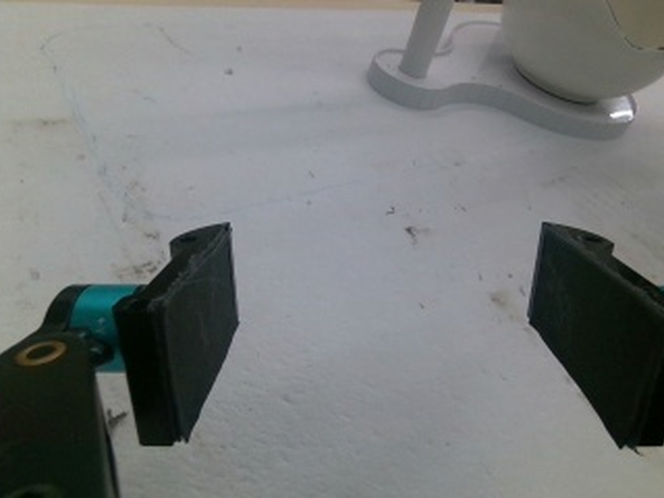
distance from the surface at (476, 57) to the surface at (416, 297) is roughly 0.25 meters
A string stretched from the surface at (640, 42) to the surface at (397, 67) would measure 0.16 meters.
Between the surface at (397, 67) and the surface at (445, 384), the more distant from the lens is the surface at (397, 67).
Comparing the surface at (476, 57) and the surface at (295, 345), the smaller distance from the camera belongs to the surface at (295, 345).
